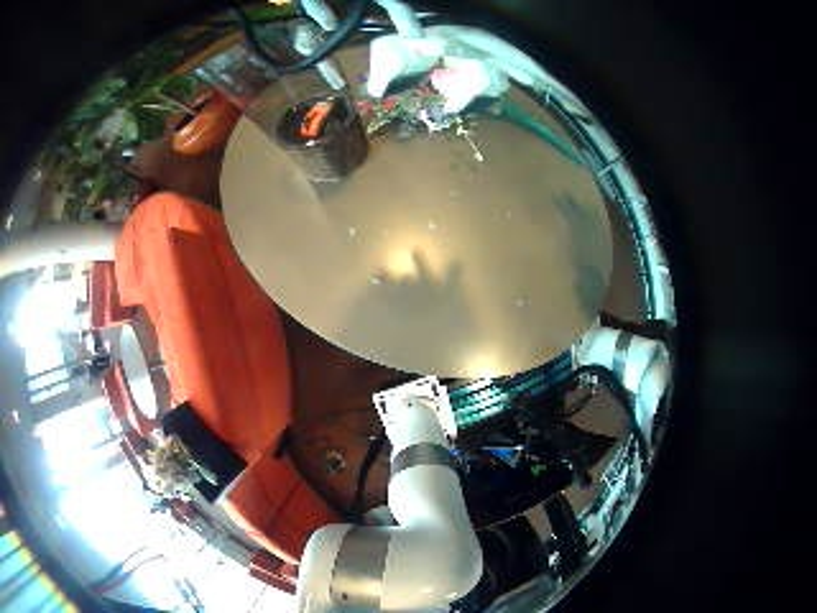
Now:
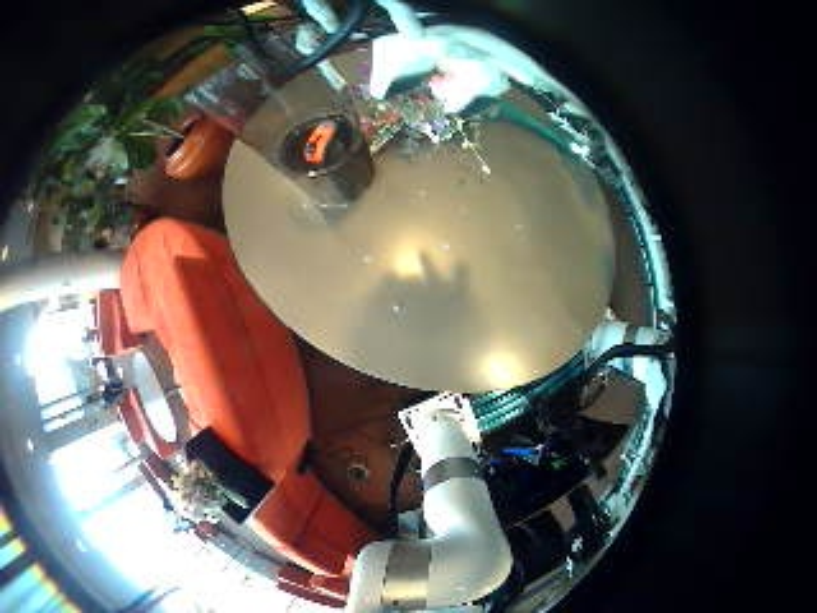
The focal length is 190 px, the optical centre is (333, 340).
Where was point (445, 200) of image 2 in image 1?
[437, 183]
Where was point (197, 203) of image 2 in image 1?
[199, 180]
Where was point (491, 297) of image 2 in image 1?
[476, 282]
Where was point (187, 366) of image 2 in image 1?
[172, 341]
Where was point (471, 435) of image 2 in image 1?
[446, 427]
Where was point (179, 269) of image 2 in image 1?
[174, 243]
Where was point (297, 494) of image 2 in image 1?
[272, 478]
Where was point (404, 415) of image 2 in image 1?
[379, 398]
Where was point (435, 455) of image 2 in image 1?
[406, 441]
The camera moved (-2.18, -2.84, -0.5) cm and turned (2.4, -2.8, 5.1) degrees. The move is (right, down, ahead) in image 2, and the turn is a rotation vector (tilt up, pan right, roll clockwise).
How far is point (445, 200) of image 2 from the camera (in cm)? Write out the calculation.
Same point in image 1: (437, 183)
Lens distortion: too large to triangulate
Estimated depth ~ 20.9 cm
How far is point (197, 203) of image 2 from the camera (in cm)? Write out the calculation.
Same point in image 1: (199, 180)
Lens distortion: too large to triangulate
Estimated depth ~ 124.0 cm
